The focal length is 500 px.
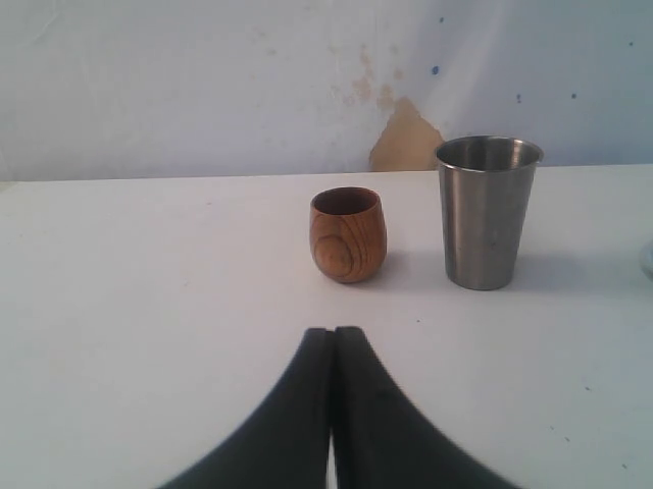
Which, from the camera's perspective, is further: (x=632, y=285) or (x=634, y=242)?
(x=634, y=242)

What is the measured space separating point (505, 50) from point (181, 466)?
60.5 centimetres

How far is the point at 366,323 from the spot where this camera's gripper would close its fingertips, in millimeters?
301

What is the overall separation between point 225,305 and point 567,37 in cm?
53.7

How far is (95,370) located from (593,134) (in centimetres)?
67.1

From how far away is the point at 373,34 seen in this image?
668mm

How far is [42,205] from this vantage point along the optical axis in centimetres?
70.5

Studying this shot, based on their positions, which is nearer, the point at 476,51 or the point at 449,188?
the point at 449,188

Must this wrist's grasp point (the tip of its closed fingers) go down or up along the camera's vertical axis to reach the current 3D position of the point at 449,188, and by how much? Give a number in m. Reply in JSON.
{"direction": "up", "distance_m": 0.059}

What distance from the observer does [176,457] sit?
0.310 meters

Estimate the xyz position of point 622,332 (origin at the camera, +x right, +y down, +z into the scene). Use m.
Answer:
(0.225, 0.084, 0.383)

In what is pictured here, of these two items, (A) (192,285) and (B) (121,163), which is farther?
(B) (121,163)

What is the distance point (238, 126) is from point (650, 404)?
0.605 metres

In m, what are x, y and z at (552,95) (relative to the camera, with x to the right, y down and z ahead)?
(0.306, -0.170, 0.680)

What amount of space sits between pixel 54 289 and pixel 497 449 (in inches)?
16.60

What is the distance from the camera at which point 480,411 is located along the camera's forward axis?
0.326m

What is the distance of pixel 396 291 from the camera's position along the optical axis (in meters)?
0.452

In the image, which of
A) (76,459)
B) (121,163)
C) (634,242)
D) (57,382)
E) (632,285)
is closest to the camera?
(76,459)

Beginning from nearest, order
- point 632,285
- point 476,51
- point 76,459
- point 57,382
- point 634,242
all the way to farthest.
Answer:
point 76,459 < point 57,382 < point 632,285 < point 634,242 < point 476,51

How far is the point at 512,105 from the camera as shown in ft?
2.274

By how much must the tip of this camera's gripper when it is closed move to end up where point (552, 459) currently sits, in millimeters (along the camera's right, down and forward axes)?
(129, 105, 171)

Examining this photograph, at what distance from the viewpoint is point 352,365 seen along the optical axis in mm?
99

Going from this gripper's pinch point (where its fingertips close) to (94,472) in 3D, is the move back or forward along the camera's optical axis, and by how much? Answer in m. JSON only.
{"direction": "forward", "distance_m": 0.185}

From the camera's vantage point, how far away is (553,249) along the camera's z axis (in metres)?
0.498

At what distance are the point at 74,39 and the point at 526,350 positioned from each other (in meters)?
0.702

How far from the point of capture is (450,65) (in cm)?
67.7

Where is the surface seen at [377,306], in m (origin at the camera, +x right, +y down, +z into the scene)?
(0.045, 0.073, 0.435)
